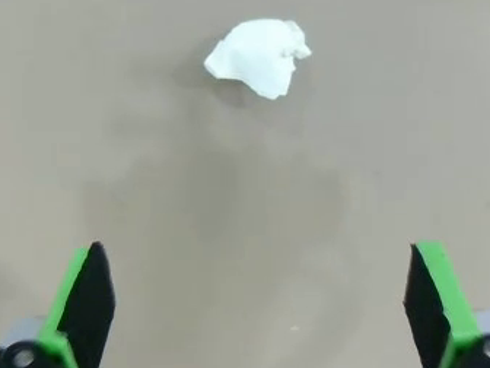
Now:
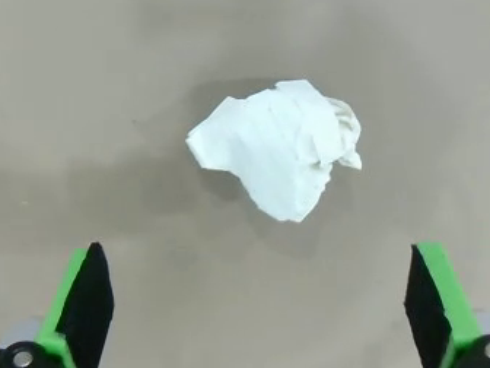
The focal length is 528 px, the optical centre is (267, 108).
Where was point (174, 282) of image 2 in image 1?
[218, 176]
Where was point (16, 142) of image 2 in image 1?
[92, 109]
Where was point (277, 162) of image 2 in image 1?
[260, 56]
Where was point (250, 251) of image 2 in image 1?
[261, 139]
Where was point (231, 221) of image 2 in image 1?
[243, 121]
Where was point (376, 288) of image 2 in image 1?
[353, 145]
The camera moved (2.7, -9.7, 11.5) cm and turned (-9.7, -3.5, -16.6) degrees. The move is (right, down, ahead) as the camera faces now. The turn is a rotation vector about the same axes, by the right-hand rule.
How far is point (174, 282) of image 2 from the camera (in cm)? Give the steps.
In image 1: (218, 176)
Lens distortion: too large to triangulate
Depth ≈ 22.0 cm
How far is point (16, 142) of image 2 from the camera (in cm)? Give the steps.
In image 1: (92, 109)
Lens distortion: too large to triangulate
Depth ≈ 20.6 cm
